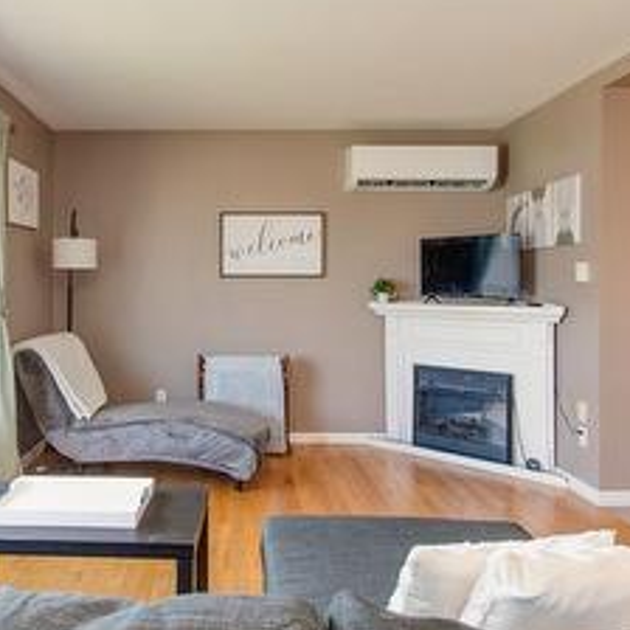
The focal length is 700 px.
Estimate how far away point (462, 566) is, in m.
1.228
